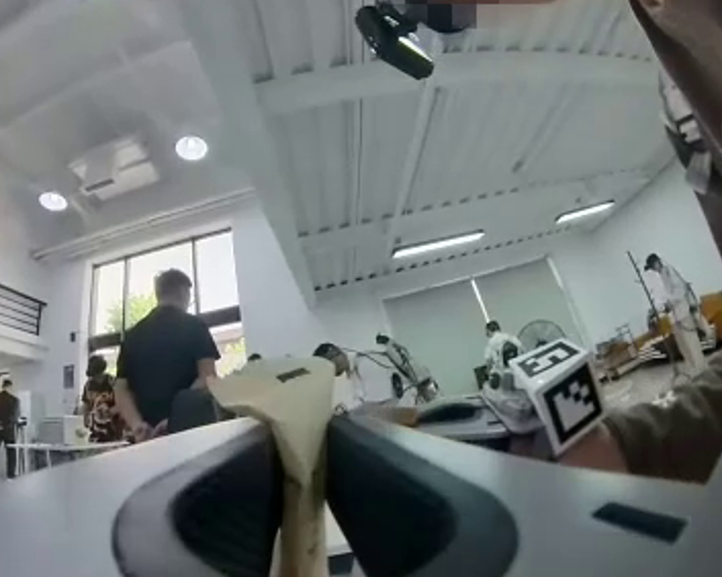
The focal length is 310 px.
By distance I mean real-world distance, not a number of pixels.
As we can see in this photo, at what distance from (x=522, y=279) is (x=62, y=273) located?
948.4 centimetres

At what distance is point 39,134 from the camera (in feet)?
10.940

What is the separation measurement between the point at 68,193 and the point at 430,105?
648.2 centimetres

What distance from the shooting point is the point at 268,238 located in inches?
212.98

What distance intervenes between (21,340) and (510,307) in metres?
9.249

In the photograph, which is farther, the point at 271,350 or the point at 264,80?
the point at 271,350

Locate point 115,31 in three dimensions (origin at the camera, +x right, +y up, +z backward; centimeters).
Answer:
(-330.6, 365.9, -265.5)

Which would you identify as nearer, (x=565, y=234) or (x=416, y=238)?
(x=416, y=238)

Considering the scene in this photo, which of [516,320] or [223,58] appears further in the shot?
[516,320]

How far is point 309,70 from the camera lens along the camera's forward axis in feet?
5.038

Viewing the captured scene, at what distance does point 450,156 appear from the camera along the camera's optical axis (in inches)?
106.81

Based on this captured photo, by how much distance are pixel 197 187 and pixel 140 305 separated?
8.437 feet

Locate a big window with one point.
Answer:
(131, 297)

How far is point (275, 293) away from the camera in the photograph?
16.744 ft

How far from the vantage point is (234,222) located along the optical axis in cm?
547.7

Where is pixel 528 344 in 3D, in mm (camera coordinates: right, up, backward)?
(2588, -872, -4605)

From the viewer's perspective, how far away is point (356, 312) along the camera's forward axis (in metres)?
5.135

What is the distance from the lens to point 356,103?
1.883 metres
